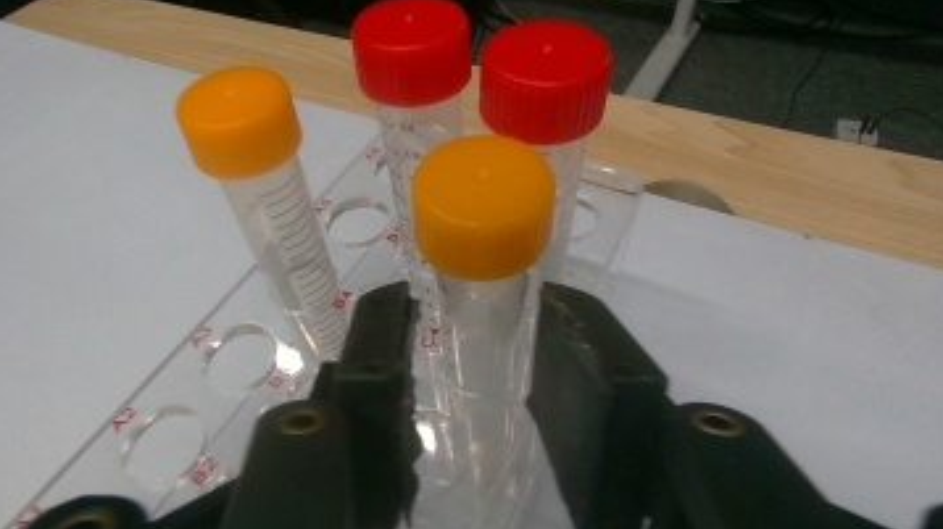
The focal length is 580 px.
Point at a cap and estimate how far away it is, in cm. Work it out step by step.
Position in the image: (412, 59)
Edges: (354, 51), (470, 51)
Size in the image = 470 − 354 = 116 px
Physical size ≈ 2.0 cm
Depth = focal length × physical size / size in the image = 580 × 2.0 / 116 = 10.0 cm
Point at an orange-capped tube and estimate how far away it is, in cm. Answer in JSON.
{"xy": [238, 119], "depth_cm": 9.8}
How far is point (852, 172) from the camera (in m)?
0.271
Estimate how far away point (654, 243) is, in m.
0.230
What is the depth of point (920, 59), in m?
1.308
